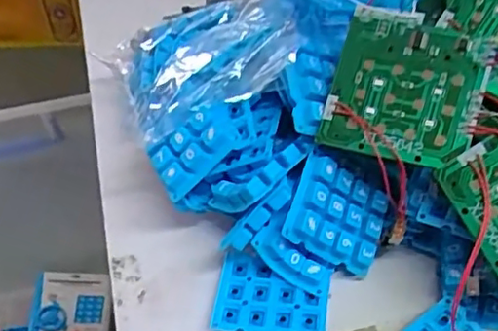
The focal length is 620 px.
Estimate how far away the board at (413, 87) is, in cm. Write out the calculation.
Edge pixels: (422, 14), (383, 156)
Actual size ≈ 7.2 cm
Size in pixels = √((422 − 383)² + (156 − 14)²) = 147 px
Distance = focal length × actual size ÷ size in pixels = 620 × 7.2 ÷ 147 = 30.4 cm
